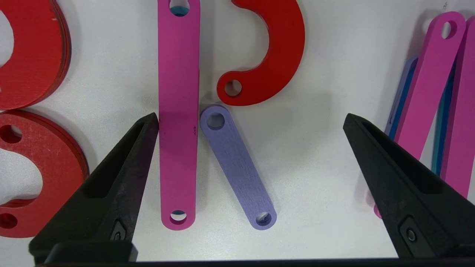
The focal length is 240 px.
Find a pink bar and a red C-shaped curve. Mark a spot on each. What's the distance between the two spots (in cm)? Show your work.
Pink bar: at (179, 28), depth ≈ 11.3 cm
Red C-shaped curve: at (264, 80), depth ≈ 13.0 cm
Offset in the image plane ≈ 4.8 cm
Depth offset = 13.0 - 11.3 = 1.7 cm
Straight-line distance = √(offset in the image plane² + depth offset²) = √(4.8² + 1.7²) = 5.1 cm
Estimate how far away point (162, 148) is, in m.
0.127
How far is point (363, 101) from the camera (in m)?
0.147
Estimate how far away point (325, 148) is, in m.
0.152
